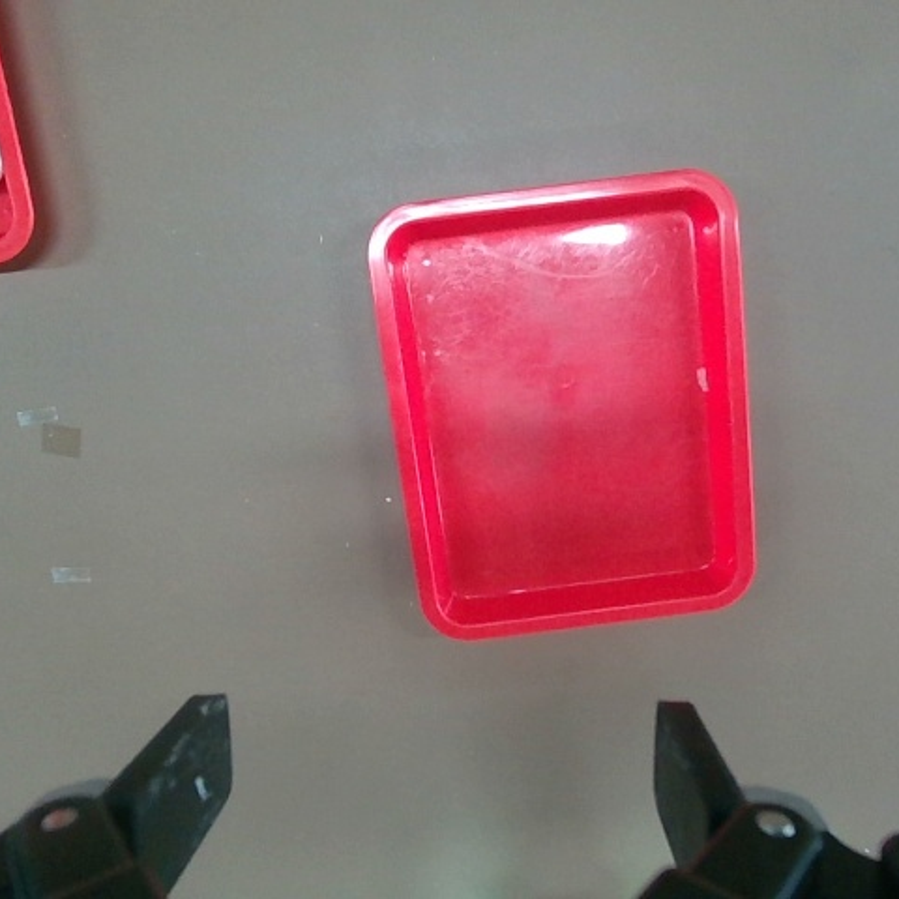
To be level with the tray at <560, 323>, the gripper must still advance 40.0 centimetres.
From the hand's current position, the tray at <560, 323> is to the right.
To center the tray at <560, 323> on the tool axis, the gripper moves 6.3 centimetres to the right and 11.2 centimetres up.
